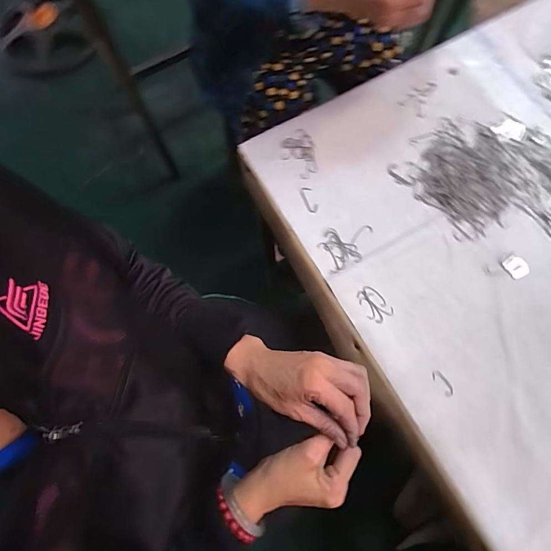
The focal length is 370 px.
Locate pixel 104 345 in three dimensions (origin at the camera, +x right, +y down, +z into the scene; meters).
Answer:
(-0.118, 0.049, 0.256)

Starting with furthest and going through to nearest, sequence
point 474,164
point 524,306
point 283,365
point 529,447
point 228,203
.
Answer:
point 228,203
point 474,164
point 524,306
point 529,447
point 283,365

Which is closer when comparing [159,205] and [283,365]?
[283,365]

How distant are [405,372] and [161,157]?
145.0cm

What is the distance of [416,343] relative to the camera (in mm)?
500

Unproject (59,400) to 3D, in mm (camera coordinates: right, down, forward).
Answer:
(-140, 81, 240)

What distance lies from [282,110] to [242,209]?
84.3 centimetres

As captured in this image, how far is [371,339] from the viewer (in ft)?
1.625

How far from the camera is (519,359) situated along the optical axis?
19.31 inches

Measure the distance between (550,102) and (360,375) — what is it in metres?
0.567

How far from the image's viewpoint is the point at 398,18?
47.8cm

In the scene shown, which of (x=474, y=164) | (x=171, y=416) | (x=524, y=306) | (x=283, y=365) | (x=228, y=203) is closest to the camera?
(x=171, y=416)

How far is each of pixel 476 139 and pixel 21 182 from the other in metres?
1.991

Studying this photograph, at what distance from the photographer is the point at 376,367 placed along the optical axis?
1.597ft

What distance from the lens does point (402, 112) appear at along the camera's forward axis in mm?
598

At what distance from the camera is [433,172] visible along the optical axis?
567mm

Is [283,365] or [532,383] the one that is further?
[532,383]

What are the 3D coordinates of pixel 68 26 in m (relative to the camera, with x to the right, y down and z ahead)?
(-0.969, -1.164, 1.732)

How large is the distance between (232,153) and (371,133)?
103.1 centimetres

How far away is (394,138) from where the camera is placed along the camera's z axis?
585 mm

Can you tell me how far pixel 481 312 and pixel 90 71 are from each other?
1.912 meters

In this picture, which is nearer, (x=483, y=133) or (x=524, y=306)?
(x=524, y=306)

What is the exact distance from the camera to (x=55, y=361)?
23.6 cm
